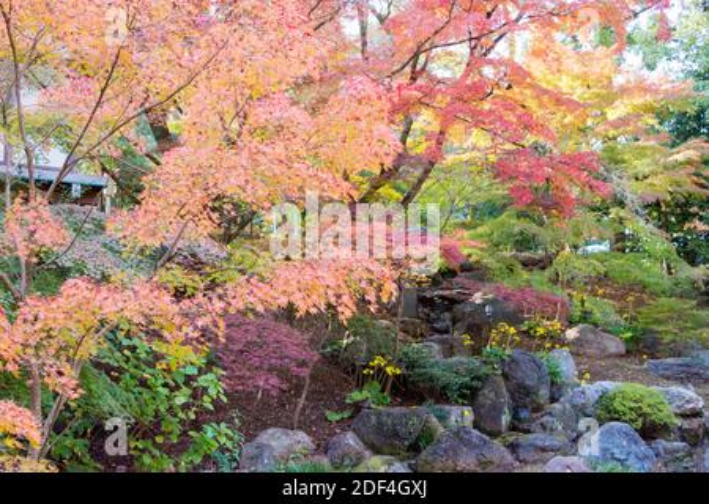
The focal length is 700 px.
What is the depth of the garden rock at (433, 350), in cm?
856.2
